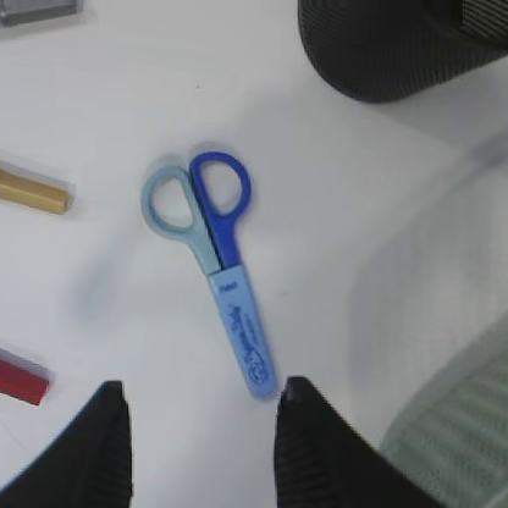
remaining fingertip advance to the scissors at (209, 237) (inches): 7
